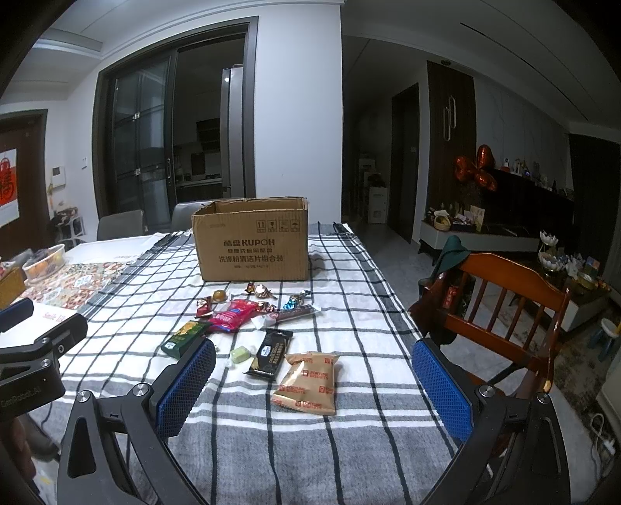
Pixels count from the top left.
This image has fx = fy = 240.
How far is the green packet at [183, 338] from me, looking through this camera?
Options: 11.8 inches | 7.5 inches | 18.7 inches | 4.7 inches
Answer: 11.8 inches
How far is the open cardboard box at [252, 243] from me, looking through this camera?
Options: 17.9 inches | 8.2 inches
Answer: 17.9 inches
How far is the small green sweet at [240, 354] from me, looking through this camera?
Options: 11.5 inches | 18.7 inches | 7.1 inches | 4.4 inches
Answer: 11.5 inches
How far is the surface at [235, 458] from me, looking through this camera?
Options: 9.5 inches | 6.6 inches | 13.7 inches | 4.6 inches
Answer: 6.6 inches
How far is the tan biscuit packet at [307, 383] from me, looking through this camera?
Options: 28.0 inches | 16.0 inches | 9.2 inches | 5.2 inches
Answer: 9.2 inches
